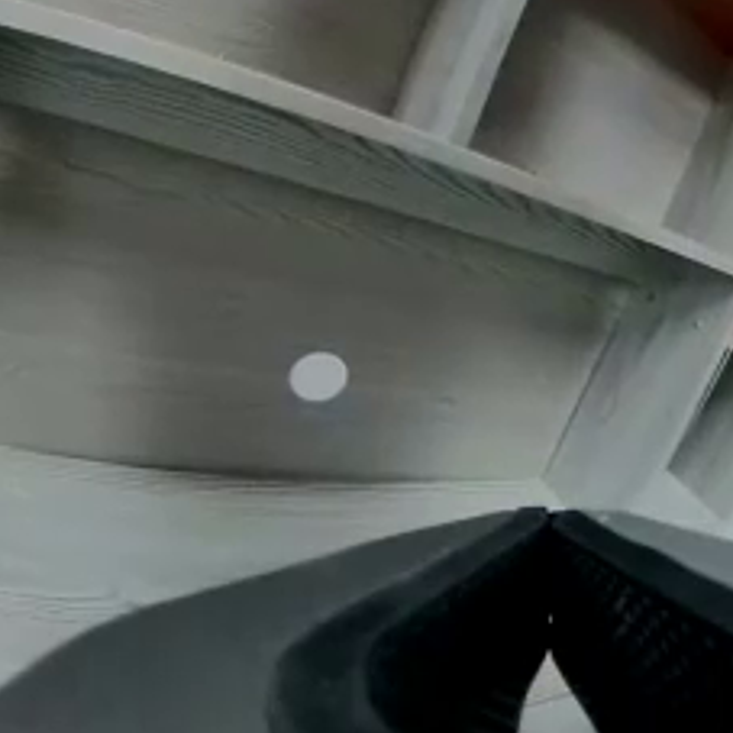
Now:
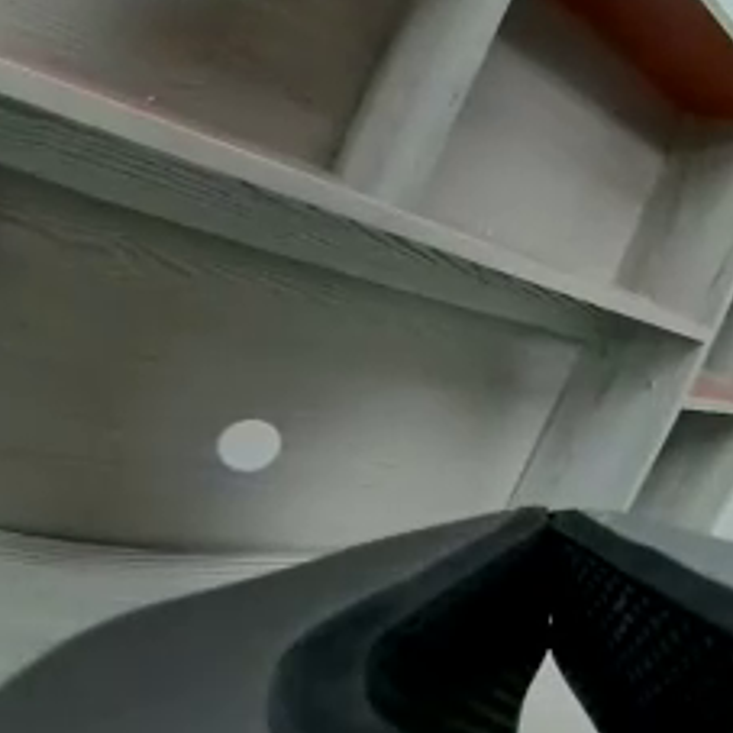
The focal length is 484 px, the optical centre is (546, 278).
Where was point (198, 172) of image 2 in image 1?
[267, 122]
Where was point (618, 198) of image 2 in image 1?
[666, 141]
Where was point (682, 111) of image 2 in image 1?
[728, 55]
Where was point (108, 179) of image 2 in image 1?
[183, 131]
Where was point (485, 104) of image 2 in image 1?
[534, 51]
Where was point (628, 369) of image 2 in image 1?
[675, 311]
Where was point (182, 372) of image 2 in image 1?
[255, 309]
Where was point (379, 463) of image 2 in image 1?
[437, 397]
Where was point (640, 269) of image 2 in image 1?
[689, 211]
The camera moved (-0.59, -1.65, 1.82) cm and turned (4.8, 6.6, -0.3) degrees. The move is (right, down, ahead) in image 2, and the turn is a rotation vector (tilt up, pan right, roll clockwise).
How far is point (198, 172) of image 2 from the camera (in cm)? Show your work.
In image 1: (267, 122)
Lens distortion: too large to triangulate
Depth by eye ≈ 25.1 cm
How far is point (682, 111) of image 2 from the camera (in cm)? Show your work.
In image 1: (728, 55)
Lens distortion: too large to triangulate
Depth by eye ≈ 49.0 cm
